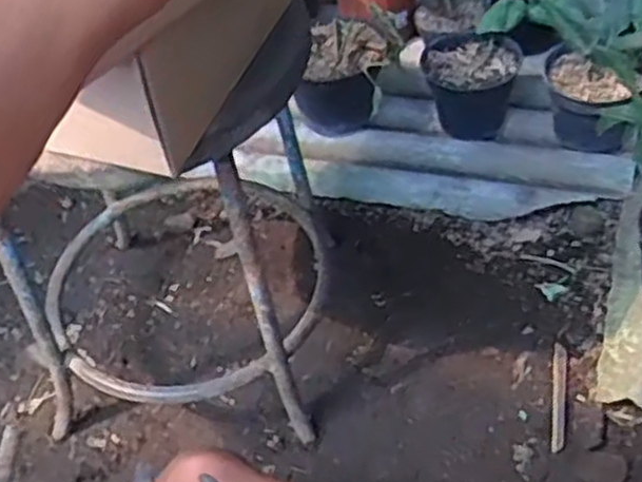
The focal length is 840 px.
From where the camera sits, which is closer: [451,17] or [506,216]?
[506,216]

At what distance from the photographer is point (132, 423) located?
88.6 centimetres

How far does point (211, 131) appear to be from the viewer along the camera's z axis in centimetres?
58.6

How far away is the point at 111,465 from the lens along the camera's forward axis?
865 millimetres

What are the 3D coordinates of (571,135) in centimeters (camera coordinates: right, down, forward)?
(32.2, -13.5, 106.7)

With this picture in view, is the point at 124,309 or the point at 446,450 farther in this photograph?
the point at 124,309

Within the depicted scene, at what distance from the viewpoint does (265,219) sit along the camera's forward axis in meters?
1.063

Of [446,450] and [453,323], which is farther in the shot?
[453,323]

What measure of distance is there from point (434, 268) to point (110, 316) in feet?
1.271

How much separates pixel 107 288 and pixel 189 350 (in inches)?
5.77

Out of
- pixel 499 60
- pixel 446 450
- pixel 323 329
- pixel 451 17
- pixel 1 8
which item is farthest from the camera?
pixel 451 17

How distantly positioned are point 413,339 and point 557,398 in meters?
0.166

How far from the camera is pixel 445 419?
0.865 metres

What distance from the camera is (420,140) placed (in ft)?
3.643

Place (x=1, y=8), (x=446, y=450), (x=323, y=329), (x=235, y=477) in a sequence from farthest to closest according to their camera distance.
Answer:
(x=323, y=329), (x=446, y=450), (x=235, y=477), (x=1, y=8)

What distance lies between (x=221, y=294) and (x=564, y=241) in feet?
1.360

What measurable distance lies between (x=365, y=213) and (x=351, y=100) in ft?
0.467

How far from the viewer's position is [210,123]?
1.902ft

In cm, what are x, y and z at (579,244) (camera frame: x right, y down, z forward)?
(30.9, 0.4, 99.6)

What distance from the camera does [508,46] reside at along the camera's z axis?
3.476 ft

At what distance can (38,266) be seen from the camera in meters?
1.059

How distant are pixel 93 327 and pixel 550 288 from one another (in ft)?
1.740

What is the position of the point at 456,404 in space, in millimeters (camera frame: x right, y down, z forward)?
(142, 171, 875)
